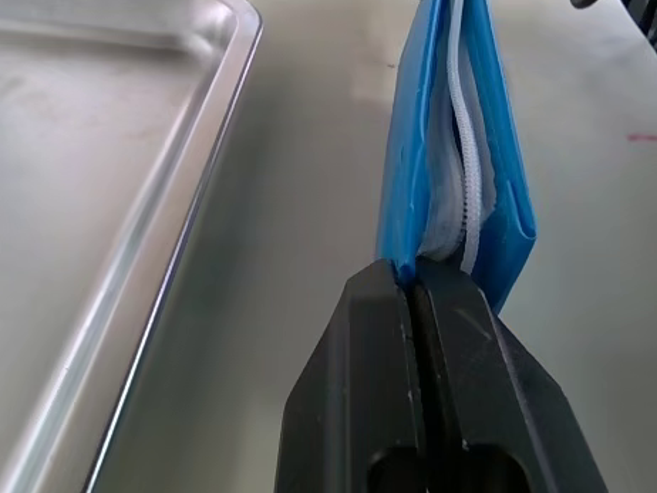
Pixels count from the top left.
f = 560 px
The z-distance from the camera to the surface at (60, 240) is 19.4 centimetres.
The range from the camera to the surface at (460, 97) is 10.2 centimetres.
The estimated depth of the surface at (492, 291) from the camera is 9.4 centimetres.
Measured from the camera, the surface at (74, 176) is 21.6 centimetres away.
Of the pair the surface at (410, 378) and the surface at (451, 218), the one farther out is the surface at (451, 218).
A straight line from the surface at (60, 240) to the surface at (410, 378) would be 16.6 centimetres long.
